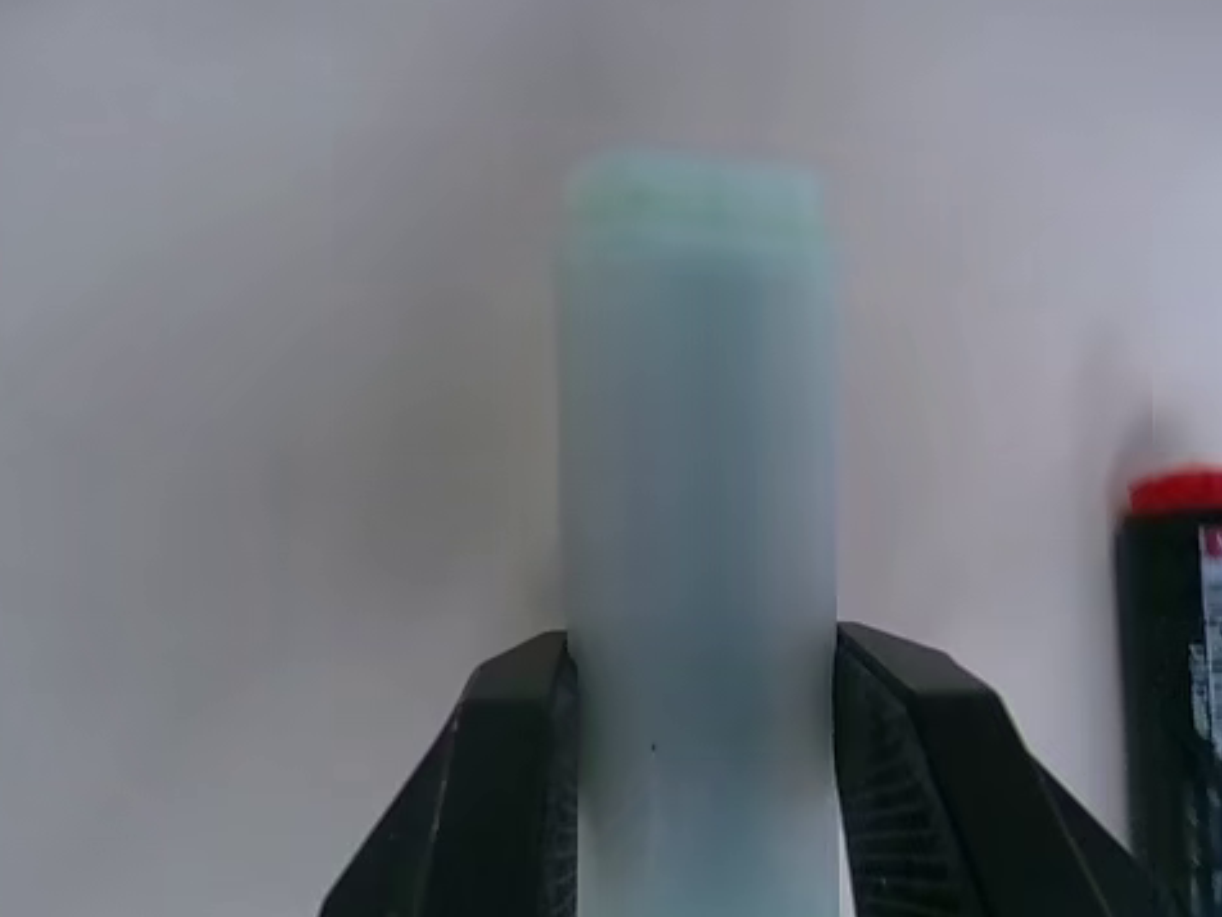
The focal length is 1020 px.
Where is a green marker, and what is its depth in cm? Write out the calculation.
Position in the image: (697, 332)
Edges: (580, 674), (826, 672)
Size in pixels = sqrt((826 - 580)^2 + (674 - 672)^2) = 246 px
Real size: about 2.2 cm
Depth = focal length * real size / size in pixels = 1020 * 2.2 / 246 = 9.1 cm
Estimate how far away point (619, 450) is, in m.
0.087
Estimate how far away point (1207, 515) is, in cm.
14.5
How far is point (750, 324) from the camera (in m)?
0.086
